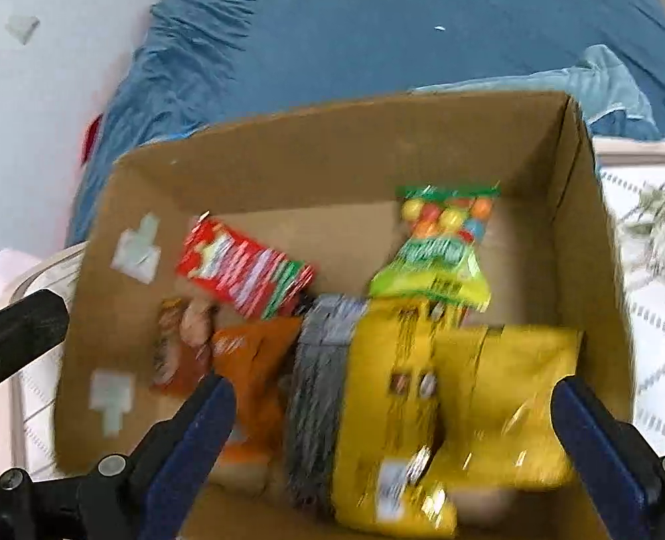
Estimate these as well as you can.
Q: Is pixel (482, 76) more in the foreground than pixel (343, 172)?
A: No.
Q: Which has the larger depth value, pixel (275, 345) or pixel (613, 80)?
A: Pixel (613, 80).
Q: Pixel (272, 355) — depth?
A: Approx. 279 millimeters.
